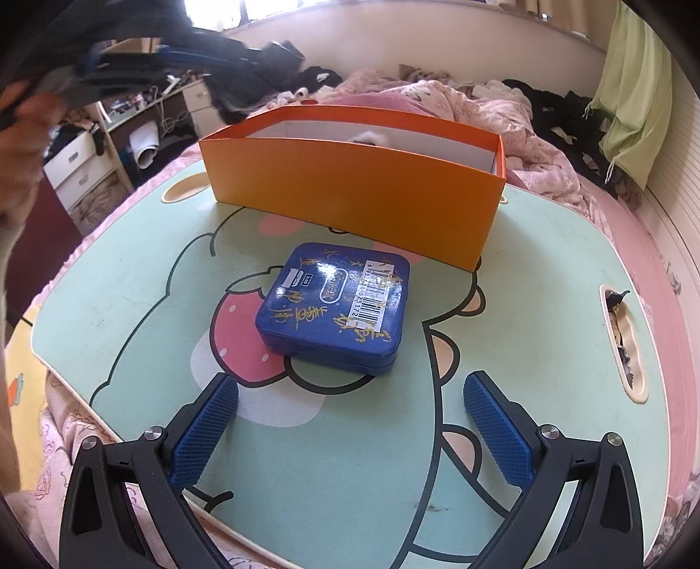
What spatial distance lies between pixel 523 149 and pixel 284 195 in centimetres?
62.8

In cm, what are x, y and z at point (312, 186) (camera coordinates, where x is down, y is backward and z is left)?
(-7.2, -16.7, 2.4)

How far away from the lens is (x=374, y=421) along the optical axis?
10.3 centimetres

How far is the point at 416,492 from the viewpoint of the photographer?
8.1 centimetres

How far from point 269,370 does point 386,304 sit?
0.062 meters

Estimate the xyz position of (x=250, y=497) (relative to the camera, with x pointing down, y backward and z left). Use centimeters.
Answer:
(8.2, -8.1, 4.0)

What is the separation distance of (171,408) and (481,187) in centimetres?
19.1

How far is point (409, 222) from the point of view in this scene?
0.504 ft

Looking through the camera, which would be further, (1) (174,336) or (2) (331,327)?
(1) (174,336)

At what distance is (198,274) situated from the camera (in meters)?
0.165

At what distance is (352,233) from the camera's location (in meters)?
0.184

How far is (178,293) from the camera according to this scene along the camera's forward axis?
0.155 m

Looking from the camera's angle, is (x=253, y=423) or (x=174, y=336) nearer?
(x=253, y=423)

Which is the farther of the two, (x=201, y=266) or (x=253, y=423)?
(x=201, y=266)

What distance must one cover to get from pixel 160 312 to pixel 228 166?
0.127m

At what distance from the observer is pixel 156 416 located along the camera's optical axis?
0.100 metres

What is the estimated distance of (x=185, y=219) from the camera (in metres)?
0.218
